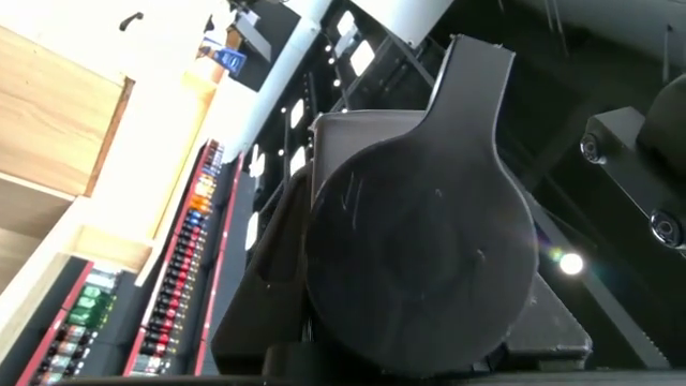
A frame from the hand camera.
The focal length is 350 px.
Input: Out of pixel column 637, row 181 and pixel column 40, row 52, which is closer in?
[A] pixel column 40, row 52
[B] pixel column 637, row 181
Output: [B]
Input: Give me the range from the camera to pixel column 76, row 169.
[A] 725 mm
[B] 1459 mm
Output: [A]
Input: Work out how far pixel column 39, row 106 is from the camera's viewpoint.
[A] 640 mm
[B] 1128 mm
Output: [A]
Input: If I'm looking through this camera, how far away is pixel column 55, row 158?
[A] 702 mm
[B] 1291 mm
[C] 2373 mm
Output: [A]
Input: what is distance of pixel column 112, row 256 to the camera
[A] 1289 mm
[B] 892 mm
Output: [B]
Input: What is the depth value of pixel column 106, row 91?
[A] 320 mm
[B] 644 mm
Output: [B]
